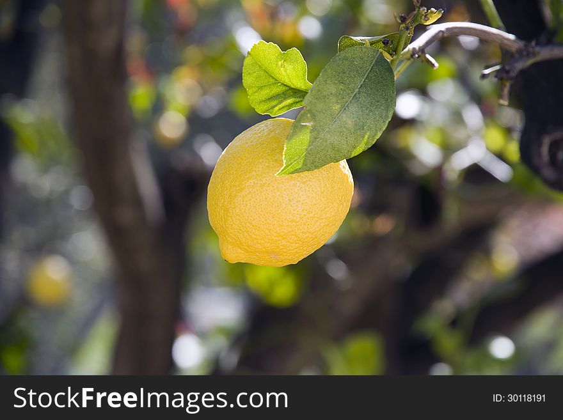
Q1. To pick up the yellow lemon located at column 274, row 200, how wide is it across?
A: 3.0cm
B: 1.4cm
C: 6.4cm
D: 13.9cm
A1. C

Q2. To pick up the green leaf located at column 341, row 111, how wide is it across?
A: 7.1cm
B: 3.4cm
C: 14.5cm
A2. B

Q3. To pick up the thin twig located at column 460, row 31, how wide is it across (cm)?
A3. 0.6cm

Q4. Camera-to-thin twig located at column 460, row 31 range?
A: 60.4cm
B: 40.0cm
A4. B

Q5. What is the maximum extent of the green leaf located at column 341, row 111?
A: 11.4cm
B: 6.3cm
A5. B

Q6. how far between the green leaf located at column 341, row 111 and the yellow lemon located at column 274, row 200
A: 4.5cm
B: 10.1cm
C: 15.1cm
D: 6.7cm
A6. D

